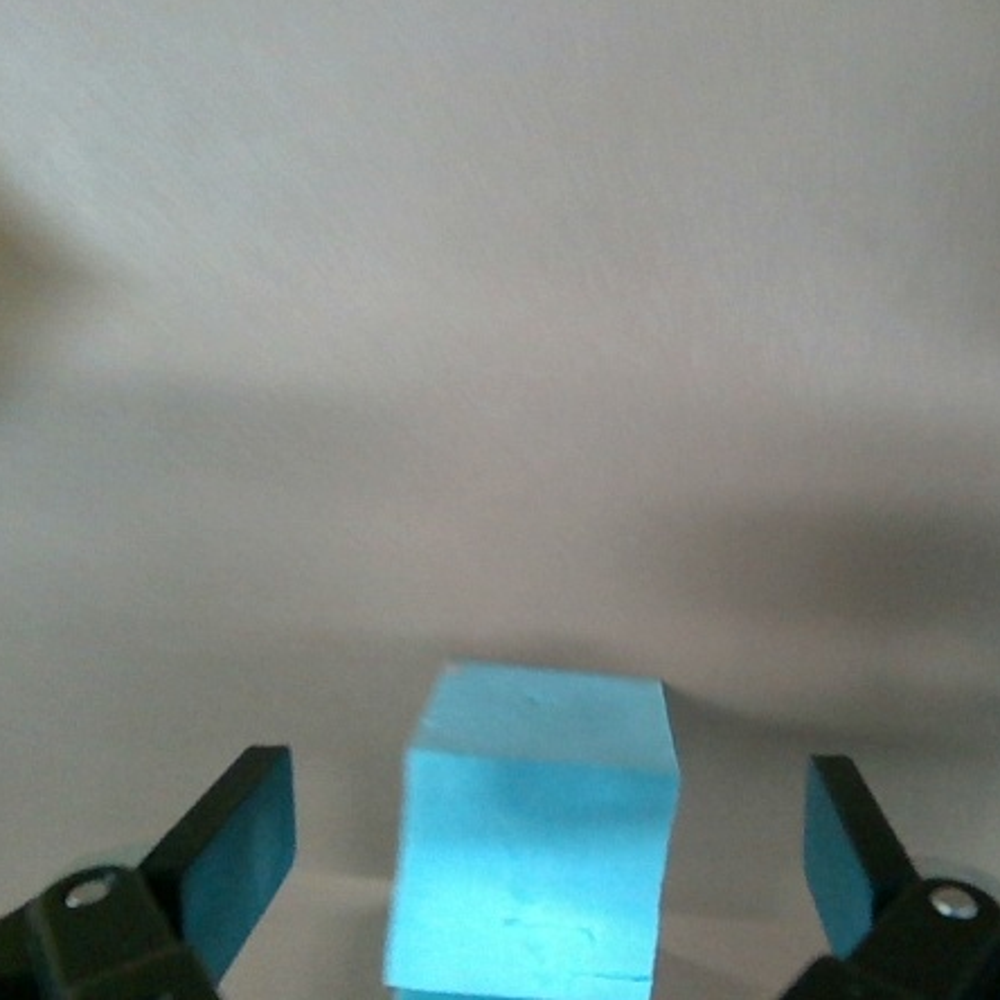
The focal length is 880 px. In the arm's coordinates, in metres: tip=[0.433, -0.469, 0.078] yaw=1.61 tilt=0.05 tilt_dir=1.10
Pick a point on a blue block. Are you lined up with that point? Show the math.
Blue block: pixel (541, 773)
Spot straight below the gripper: (557, 656)
Error right in the image ≈ -0.002 m
Error up in the image ≈ -0.007 m
Image right, in the arm's axes = (cos(yaw), sin(yaw)) = (cos(1.61), sin(1.61)) = (-0.039, 0.999)
Image up, in the arm's axes = (-sin(yaw), cos(yaw)) = (-0.999, -0.039)
Move = error right × image right + error up × image up = -0.002 × (-0.039, 0.999) + (-0.007) × (-0.999, -0.039) = (0.007, -0.002) m
New position = tip + move = (0.433, -0.469) + (0.007, -0.002) = (0.440, -0.471) m
Distance to move = √(0.007² + (-0.002)²) = 0.007 m
Lined up (within 0.02 m)? 0.007 < 0.02, so yes
